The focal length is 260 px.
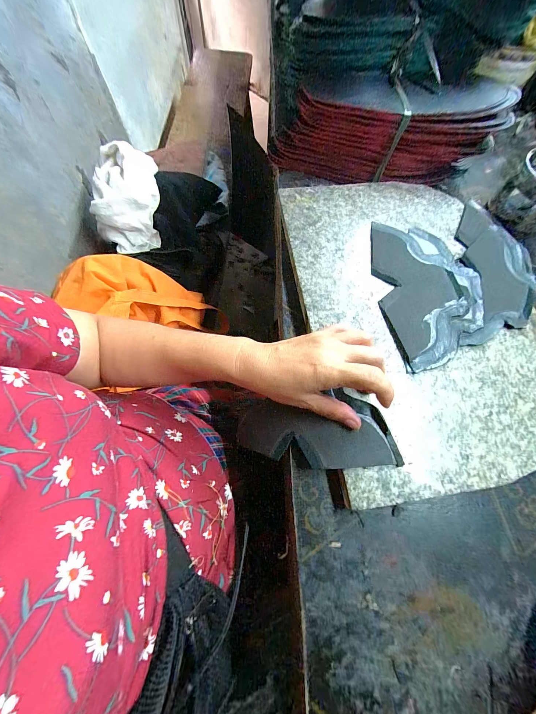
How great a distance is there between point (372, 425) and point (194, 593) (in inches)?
9.11

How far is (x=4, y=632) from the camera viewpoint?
136mm

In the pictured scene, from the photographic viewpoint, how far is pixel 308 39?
0.342 meters

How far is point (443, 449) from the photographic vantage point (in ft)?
0.824

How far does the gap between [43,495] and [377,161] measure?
533 millimetres

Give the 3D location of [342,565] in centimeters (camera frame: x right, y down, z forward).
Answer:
(6.4, 17.7, 23.0)

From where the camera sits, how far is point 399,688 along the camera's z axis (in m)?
0.206

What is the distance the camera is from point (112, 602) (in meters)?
0.177

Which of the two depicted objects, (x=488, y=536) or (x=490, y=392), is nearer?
(x=488, y=536)

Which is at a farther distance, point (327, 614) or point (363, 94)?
point (363, 94)

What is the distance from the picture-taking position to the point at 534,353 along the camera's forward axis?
290mm

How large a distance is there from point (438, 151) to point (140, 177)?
0.584 meters

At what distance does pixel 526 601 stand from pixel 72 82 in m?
1.178

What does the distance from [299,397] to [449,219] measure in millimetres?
345

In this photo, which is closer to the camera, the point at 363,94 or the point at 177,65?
the point at 363,94

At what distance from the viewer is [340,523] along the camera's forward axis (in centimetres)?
24.2

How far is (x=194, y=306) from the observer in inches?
21.02

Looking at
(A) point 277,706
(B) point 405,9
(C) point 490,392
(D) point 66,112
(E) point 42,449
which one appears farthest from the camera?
(A) point 277,706

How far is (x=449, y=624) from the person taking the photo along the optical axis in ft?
0.723

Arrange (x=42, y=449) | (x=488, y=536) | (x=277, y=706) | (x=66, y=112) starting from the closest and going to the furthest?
(x=42, y=449)
(x=488, y=536)
(x=66, y=112)
(x=277, y=706)

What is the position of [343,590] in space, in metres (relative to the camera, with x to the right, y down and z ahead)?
(0.062, 0.192, 0.223)

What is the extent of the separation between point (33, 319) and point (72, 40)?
0.861 meters

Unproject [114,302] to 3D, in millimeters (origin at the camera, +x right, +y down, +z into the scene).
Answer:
(-266, -98, 438)
